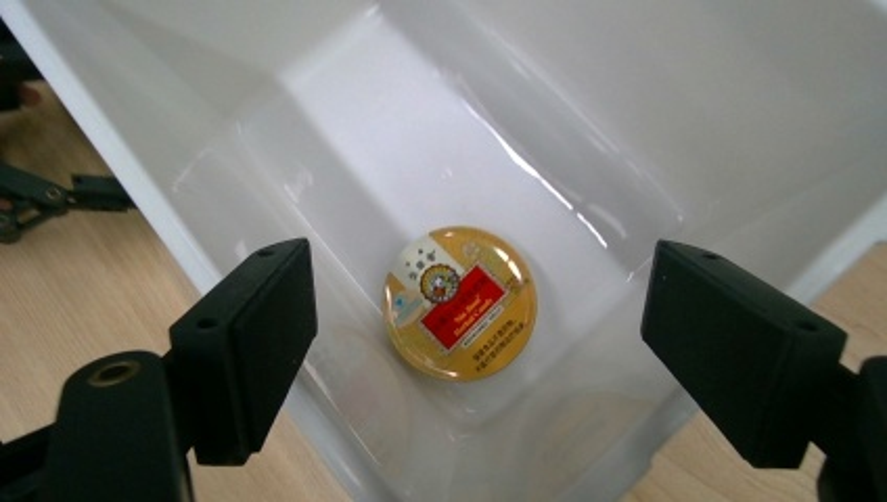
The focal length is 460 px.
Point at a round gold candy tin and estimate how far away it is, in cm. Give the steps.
Position in the image: (461, 287)
Edges: (459, 226), (459, 379)
Apparent span = 379 - 226 = 153 px
Actual span ≈ 7.1 cm
Depth = focal length * actual span / apparent span = 460 * 7.1 / 153 = 21.3 cm
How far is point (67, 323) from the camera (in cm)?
24.5
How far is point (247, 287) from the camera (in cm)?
7.6
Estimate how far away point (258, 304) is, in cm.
7.3
